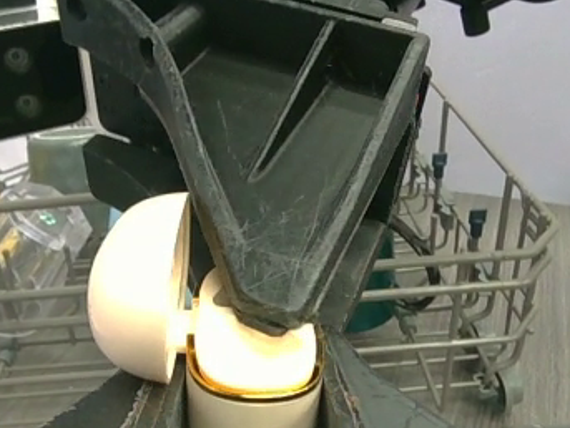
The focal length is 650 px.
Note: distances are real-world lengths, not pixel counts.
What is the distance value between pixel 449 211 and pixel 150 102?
0.428 meters

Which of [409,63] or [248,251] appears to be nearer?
[248,251]

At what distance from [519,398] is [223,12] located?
365 mm

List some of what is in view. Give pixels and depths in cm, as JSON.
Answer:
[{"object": "cream charging case", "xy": [253, 425], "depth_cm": 9.6}]

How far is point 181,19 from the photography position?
0.165 meters

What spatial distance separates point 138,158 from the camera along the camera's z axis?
20.4 centimetres

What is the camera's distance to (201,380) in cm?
10.4

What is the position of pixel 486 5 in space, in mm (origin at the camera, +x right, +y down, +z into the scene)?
(71, -74, 238)

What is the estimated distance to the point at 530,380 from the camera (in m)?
0.479

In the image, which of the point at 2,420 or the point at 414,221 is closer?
the point at 2,420

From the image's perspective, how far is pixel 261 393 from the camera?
0.099 meters

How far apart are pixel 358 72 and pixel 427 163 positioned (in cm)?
48.3

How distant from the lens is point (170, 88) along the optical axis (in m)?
0.149

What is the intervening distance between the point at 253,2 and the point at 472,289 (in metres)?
0.245

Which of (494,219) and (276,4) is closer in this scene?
(276,4)

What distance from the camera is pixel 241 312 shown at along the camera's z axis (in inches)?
4.54

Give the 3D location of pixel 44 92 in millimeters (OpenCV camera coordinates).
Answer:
(-83, -42, 225)

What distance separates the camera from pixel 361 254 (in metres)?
0.180
